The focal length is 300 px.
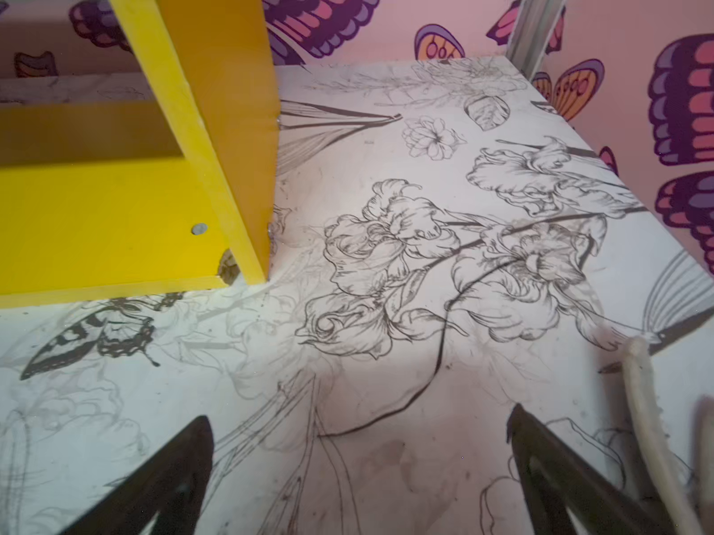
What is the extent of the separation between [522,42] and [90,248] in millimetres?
506

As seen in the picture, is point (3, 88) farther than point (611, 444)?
Yes

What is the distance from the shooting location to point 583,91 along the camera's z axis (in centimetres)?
33.2

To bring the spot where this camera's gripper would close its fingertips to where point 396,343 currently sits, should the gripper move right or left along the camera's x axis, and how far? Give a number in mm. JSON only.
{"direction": "right", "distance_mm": 22}

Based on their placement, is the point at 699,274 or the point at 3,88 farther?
the point at 3,88

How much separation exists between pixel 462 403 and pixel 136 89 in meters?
0.404

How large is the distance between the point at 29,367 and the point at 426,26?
473 millimetres

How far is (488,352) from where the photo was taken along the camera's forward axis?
16.2 centimetres

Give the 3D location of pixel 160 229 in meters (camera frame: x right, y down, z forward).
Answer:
(-0.125, -0.023, 0.193)

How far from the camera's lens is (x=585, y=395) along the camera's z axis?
14.9 cm

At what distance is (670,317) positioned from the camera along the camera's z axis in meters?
0.173

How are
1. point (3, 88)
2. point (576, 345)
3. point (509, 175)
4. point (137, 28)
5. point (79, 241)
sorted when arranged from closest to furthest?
point (137, 28) → point (576, 345) → point (79, 241) → point (509, 175) → point (3, 88)

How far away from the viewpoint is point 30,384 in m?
0.152

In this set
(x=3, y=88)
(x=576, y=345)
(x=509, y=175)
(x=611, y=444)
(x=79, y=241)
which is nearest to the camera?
(x=611, y=444)

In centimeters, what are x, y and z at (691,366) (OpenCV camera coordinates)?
(17.5, 4.8, 15.7)

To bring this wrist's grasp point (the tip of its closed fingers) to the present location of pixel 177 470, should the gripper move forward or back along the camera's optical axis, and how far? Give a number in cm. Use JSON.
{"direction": "back", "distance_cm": 1.7}

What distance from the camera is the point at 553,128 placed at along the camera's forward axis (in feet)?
0.922

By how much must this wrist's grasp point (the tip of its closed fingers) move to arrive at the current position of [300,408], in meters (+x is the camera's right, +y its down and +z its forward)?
(-0.027, 0.015, 0.051)

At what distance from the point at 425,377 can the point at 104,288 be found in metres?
0.183

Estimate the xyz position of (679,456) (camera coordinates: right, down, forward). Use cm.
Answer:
(14.2, 7.8, 13.3)

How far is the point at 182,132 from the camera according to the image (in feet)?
0.348

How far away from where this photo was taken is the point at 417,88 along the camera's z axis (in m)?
0.323

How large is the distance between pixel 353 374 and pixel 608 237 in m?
0.198

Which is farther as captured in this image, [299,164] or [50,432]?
[299,164]

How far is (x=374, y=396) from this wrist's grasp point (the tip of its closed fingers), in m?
0.055

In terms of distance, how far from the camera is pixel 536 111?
29.9cm

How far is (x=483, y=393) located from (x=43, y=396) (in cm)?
21.4
